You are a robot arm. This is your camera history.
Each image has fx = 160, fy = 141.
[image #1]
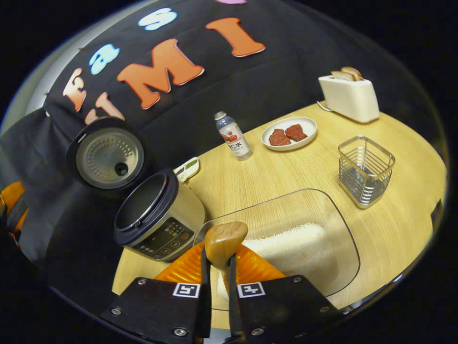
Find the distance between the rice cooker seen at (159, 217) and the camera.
248 millimeters.
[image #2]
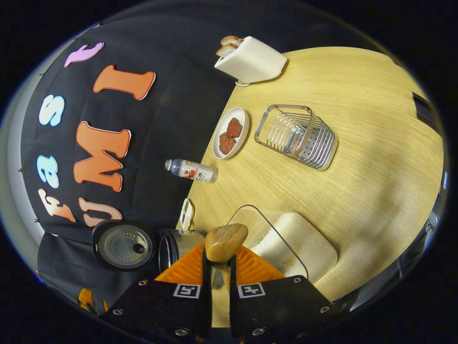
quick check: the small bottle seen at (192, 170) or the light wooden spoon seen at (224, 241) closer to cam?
The light wooden spoon.
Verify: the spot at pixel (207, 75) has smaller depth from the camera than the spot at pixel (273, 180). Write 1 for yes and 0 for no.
0
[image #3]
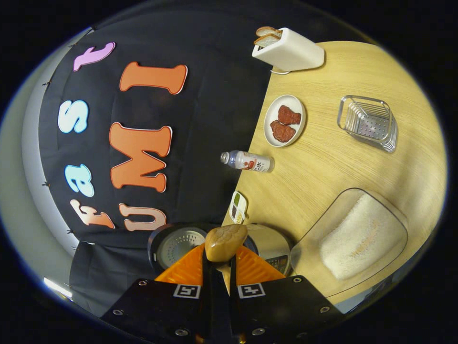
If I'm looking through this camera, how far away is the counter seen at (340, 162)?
286 millimeters.
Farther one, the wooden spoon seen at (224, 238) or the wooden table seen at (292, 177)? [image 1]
The wooden table.
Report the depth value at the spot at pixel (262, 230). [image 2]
292 millimeters.
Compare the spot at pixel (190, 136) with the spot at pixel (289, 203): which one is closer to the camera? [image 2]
The spot at pixel (289, 203).
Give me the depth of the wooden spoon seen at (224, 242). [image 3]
93 millimeters.
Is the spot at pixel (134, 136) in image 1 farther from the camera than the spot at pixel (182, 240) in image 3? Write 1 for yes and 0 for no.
0
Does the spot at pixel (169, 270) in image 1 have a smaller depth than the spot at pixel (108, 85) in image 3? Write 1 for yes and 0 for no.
1
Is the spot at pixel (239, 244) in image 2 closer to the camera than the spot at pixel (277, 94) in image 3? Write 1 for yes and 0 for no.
1
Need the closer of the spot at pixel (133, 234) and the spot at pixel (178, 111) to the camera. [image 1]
The spot at pixel (133, 234).
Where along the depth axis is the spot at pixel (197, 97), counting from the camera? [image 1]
610 millimeters.
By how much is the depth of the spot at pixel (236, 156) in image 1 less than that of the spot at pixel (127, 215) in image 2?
220 millimeters.
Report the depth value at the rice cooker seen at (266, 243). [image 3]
320 millimeters.
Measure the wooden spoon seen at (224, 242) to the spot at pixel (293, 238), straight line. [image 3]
394 millimeters.
